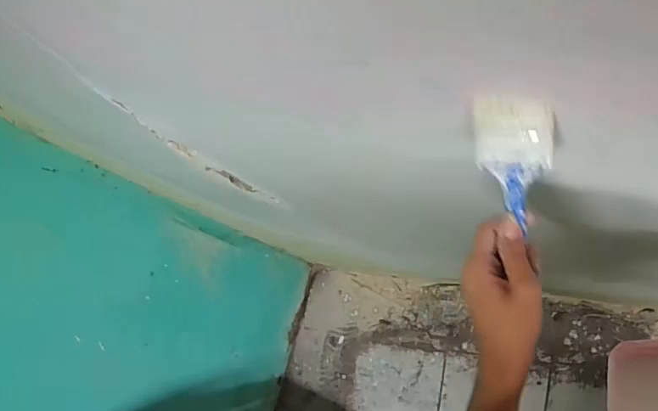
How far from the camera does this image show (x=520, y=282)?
0.39 metres

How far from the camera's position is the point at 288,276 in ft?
5.28

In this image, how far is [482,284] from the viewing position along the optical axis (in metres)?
0.40

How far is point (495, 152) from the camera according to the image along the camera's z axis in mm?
408

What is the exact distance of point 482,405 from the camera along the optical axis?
395 mm

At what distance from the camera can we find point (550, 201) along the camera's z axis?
616mm

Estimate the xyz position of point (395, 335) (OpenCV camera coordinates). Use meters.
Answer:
(0.193, 0.387, 1.529)

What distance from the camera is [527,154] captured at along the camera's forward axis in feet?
1.30

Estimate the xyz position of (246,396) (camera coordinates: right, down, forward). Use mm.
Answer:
(-279, 561, 1522)

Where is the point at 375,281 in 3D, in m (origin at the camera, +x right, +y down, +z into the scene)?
(0.143, 0.232, 1.602)

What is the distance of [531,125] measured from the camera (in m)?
0.39

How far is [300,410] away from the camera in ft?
5.32
